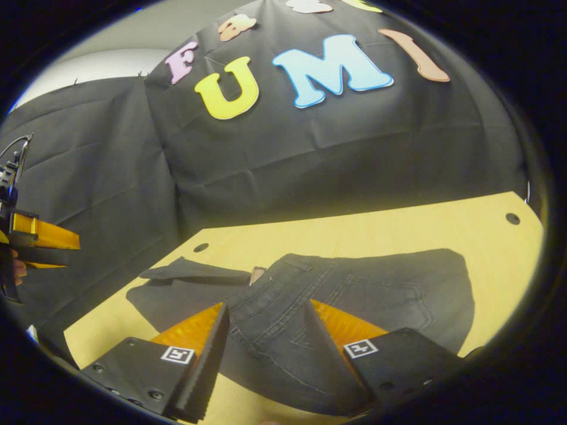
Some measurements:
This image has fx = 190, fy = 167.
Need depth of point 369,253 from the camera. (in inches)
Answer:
12.5 inches
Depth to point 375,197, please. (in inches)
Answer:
21.0 inches
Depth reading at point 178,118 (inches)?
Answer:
28.0 inches
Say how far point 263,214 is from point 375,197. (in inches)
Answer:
16.2 inches
